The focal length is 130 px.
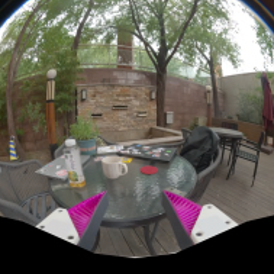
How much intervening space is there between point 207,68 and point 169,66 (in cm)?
254.6

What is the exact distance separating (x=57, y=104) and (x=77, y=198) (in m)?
2.82

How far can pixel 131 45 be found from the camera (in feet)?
10.62

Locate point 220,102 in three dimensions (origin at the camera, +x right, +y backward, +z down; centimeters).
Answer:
(432.2, -527.5, -184.5)

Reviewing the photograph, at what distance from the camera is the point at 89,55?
110.30 inches

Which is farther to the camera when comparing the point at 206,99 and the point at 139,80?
the point at 206,99

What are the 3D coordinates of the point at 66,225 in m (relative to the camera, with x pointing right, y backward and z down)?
(-0.050, -0.061, 0.062)

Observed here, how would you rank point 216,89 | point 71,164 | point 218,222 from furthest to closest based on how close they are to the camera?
point 216,89, point 71,164, point 218,222

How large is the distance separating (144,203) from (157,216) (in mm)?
72

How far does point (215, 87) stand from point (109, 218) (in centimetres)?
650.2

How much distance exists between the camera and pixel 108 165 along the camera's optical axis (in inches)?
20.38

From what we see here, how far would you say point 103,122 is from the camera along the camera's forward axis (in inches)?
134.19

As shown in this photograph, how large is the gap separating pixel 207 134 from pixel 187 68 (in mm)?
4694

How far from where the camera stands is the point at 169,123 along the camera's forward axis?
170.95 inches

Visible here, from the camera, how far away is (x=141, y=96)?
375.5 centimetres

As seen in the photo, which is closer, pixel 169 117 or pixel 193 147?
pixel 193 147

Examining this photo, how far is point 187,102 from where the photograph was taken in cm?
457.9

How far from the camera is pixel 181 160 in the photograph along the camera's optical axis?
29.16 inches

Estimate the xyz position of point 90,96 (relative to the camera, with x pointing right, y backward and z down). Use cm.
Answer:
(-123.9, -312.6, -110.2)

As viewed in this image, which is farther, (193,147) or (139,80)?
(139,80)

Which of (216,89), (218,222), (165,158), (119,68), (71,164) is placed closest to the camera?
(218,222)

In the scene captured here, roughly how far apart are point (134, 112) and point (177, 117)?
1735mm

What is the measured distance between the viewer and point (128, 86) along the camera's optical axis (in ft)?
11.57
